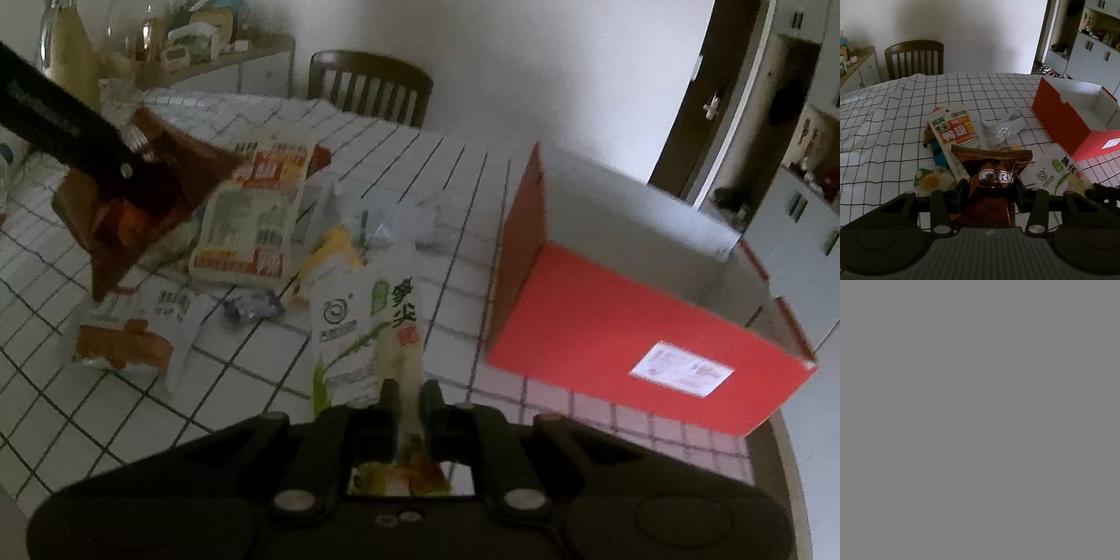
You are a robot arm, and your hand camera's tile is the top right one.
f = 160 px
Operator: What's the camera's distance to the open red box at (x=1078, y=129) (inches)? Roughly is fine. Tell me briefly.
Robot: The z-distance from the camera to the open red box at (x=1078, y=129) is 11 inches.
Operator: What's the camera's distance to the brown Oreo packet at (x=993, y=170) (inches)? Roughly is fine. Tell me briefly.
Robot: The z-distance from the camera to the brown Oreo packet at (x=993, y=170) is 5 inches.
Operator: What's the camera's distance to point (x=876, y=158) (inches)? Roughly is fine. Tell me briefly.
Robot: The z-distance from the camera to point (x=876, y=158) is 12 inches.
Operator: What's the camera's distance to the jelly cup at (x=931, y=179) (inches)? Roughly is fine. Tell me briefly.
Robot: The z-distance from the camera to the jelly cup at (x=931, y=179) is 10 inches.
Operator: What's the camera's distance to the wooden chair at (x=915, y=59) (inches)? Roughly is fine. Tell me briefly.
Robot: The z-distance from the camera to the wooden chair at (x=915, y=59) is 39 inches.
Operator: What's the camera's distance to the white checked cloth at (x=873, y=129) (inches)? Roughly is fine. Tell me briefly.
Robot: The z-distance from the camera to the white checked cloth at (x=873, y=129) is 14 inches.
